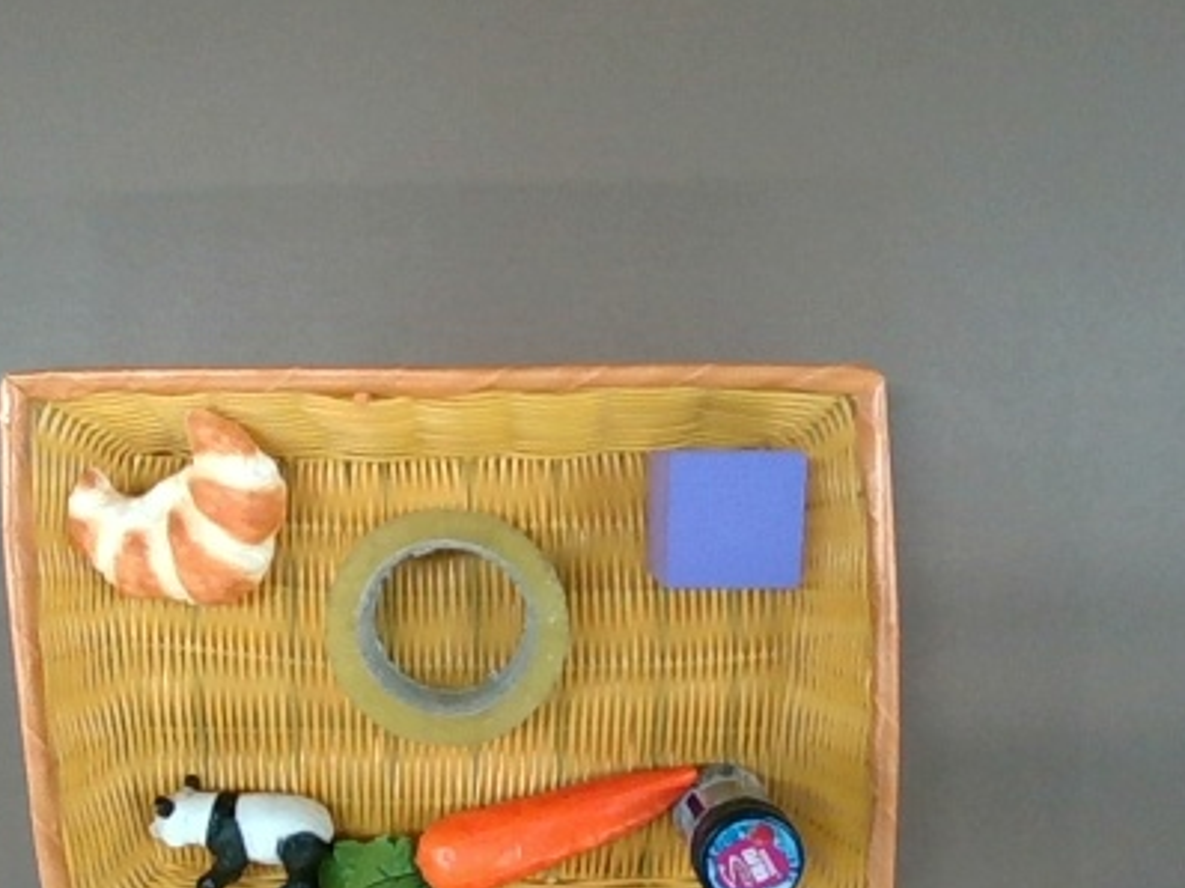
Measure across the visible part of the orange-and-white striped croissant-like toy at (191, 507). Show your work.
Physical size ≈ 9.4 cm
Edge pixels: (114, 585), (255, 444)
Size in the image = sqrt((255 - 114)^2 + (585 - 444)^2) = 199 px
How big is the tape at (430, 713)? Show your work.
Physical size ≈ 11.2 cm
Edge pixels: (326, 627), (570, 627)
Size in the image = 570 - 326 = 244 px
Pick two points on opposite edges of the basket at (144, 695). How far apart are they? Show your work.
Physical size ≈ 39.7 cm
Edge pixels: (19, 674), (897, 674)
Size in the image = 897 - 19 = 878 px
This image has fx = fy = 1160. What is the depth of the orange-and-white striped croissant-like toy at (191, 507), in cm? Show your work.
Depth = focal length * physical size / size in the image = 1160 * 9.4 / 199 = 54.8 cm
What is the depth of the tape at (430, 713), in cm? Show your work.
Depth = focal length * physical size / size in the image = 1160 * 11.2 / 244 = 53.2 cm
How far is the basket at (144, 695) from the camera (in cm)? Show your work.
Depth = focal length * physical size / size in the image = 1160 * 39.7 / 878 = 52.5 cm
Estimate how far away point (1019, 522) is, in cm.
57.8
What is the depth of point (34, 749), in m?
0.527
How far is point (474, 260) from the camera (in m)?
0.565
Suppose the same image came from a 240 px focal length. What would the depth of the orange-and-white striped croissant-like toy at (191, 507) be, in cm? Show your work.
Depth = focal length * physical size / size in the image = 240 * 9.4 / 199 = 11.3 cm
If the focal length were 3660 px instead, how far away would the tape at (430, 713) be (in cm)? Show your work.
Depth = focal length * physical size / size in the image = 3660 * 11.2 / 244 = 168.0 cm
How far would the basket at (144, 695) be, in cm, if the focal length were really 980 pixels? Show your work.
Depth = focal length * physical size / size in the image = 980 * 39.7 / 878 = 44.3 cm
